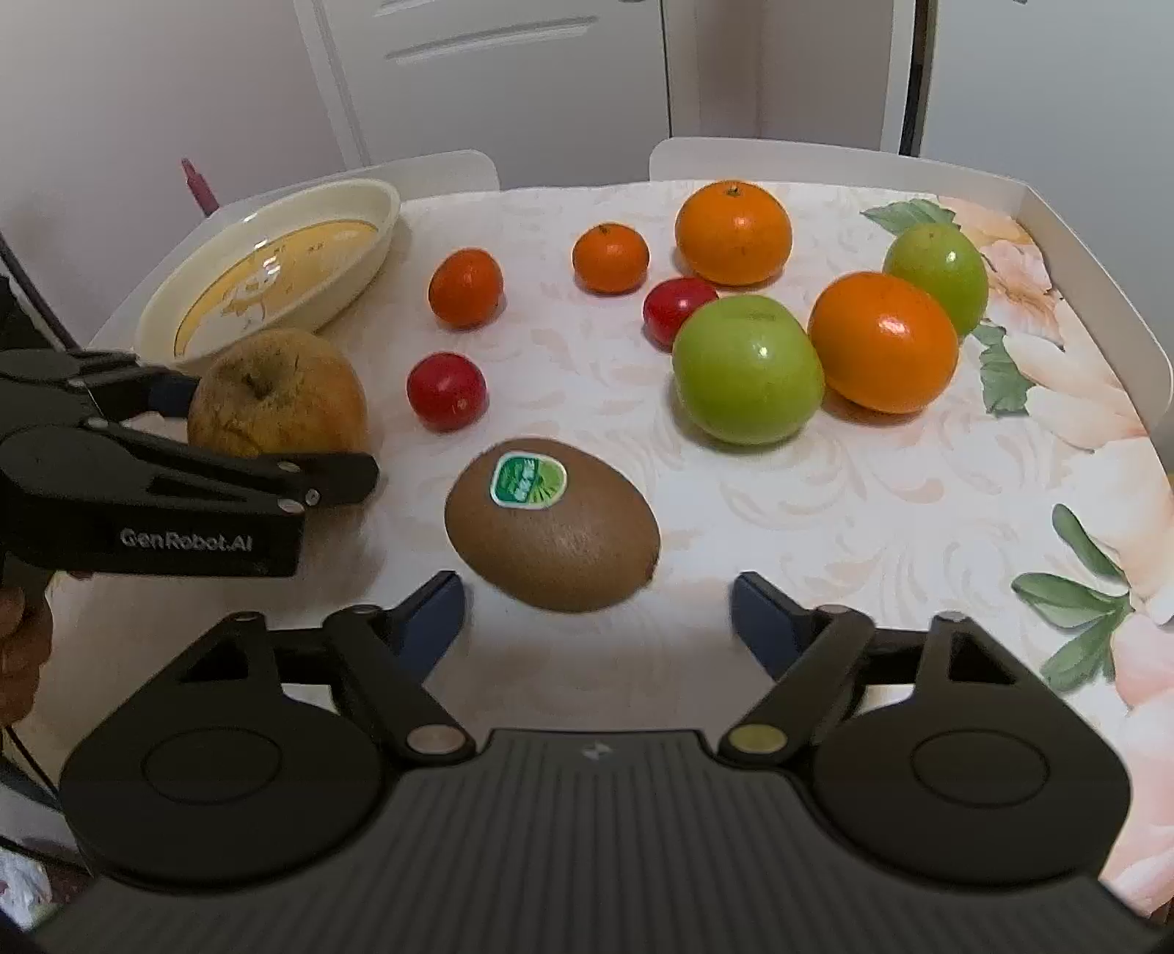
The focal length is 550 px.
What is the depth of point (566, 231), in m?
0.31
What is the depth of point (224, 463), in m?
0.12
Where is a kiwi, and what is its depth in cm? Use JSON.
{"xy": [549, 525], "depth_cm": 14.5}
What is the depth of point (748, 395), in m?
0.17
